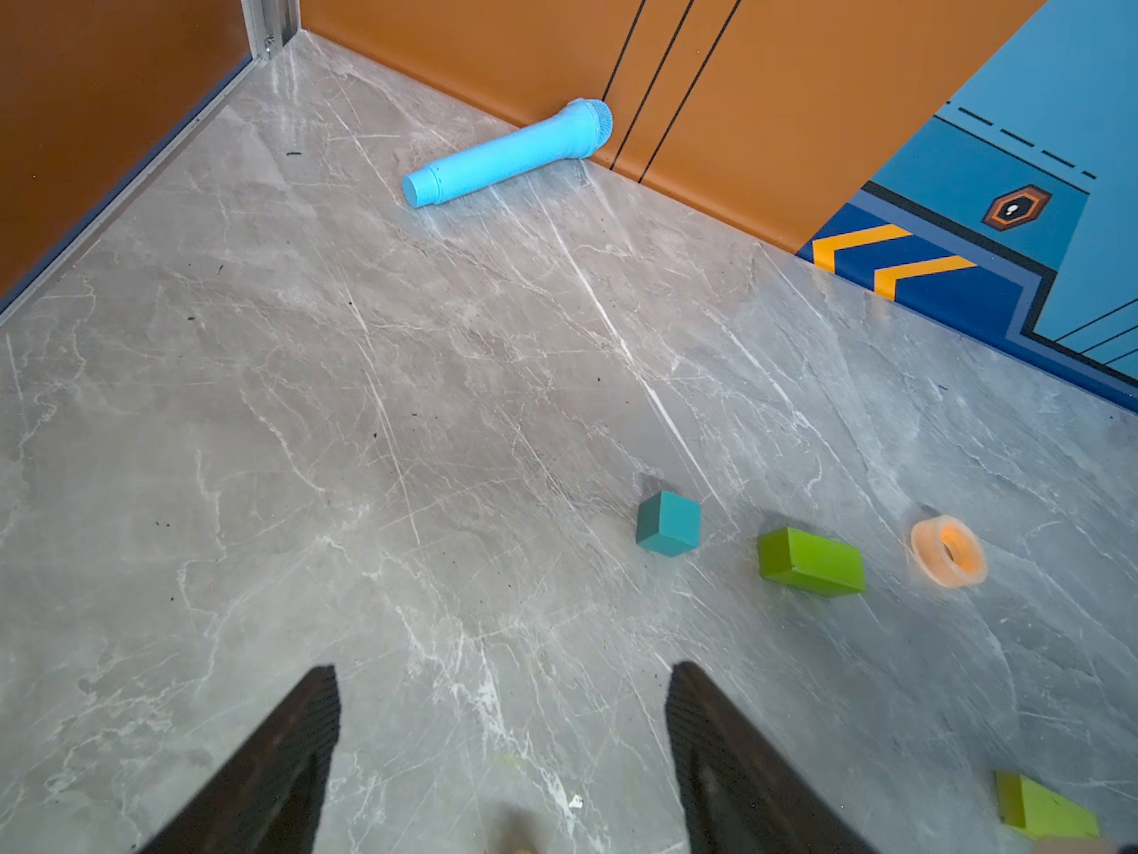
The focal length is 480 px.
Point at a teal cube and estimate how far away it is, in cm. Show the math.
Position in the image: (669, 524)
Edges: (666, 556), (672, 492)
Size in the image = √((672 − 666)² + (556 − 492)²) = 64 px
Actual size ≈ 4.1 cm
Depth = focal length × actual size / size in the image = 480 × 4.1 / 64 = 30.7 cm
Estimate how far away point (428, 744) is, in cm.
25.5
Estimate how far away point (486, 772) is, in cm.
25.7
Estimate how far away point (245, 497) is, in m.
0.28
